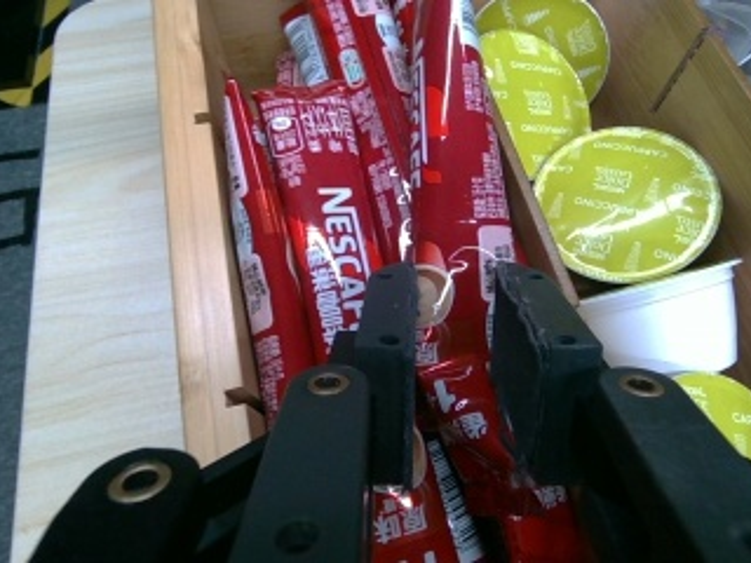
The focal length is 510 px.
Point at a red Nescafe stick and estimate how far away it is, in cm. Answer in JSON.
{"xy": [303, 111], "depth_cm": 13.0}
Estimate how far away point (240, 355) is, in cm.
10.3
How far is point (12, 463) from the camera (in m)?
0.724
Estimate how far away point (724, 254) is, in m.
0.150
